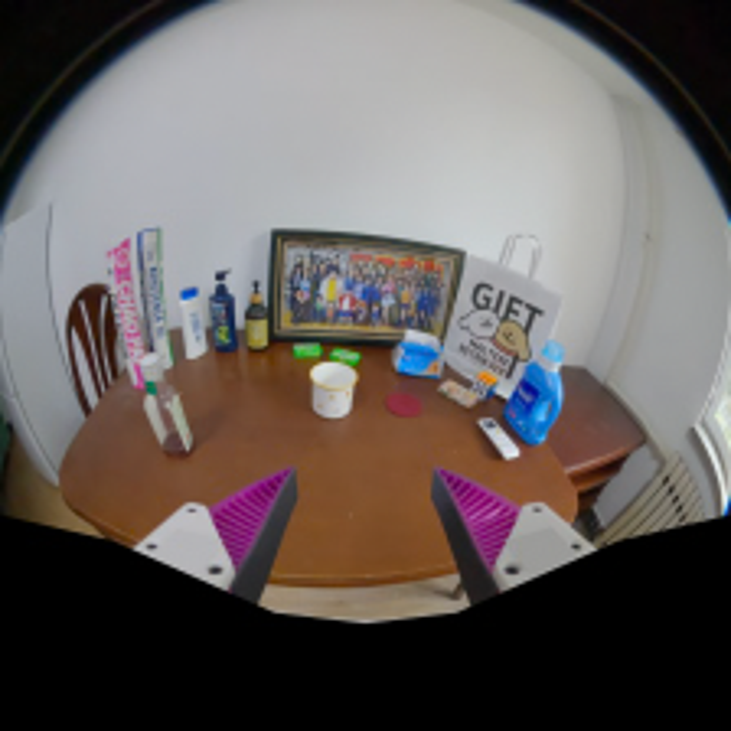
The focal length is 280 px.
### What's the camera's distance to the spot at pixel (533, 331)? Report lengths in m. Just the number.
0.636

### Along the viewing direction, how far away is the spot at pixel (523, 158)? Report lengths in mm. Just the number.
691

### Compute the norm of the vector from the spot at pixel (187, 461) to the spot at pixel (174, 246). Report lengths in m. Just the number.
0.705

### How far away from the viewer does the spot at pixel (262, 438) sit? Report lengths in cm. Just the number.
52.3

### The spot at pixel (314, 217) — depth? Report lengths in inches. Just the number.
30.1

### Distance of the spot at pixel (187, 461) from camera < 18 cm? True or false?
False

